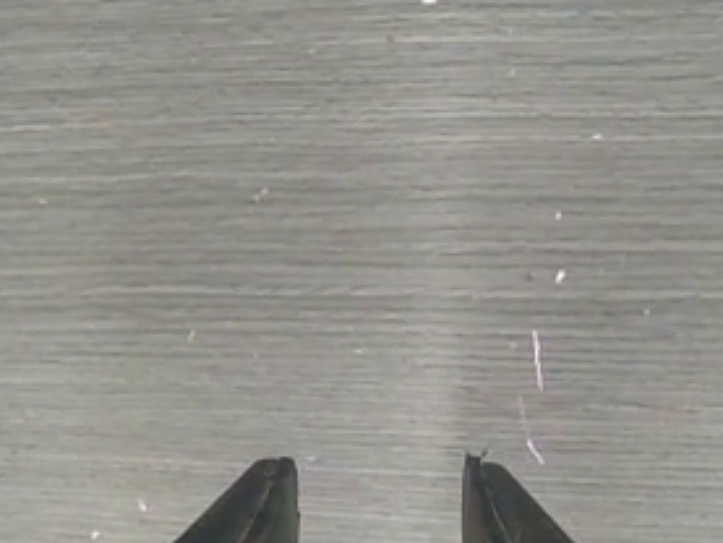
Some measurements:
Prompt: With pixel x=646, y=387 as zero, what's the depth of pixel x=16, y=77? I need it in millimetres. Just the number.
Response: 48

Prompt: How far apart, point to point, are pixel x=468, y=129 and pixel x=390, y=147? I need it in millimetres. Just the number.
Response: 24

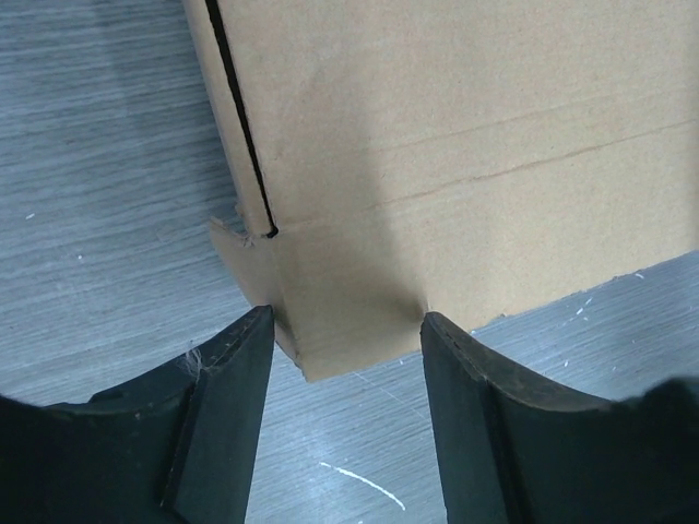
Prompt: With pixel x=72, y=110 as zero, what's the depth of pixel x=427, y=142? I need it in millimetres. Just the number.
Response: -25

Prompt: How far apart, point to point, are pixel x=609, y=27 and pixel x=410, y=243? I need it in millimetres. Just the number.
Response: 96

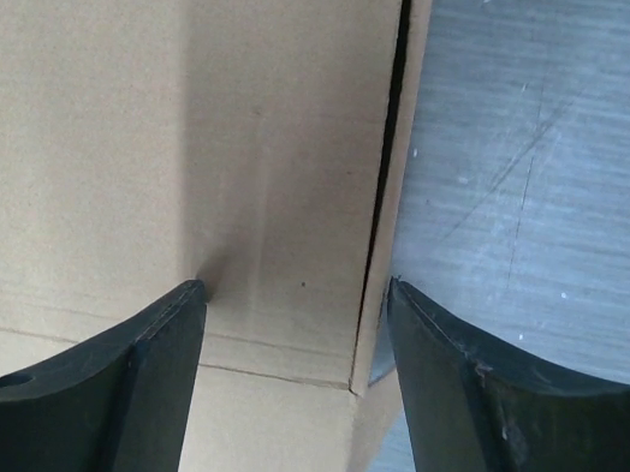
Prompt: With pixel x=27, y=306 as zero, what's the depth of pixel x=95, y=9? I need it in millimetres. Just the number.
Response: -39

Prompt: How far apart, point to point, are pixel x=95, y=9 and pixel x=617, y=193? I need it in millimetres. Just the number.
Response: 185

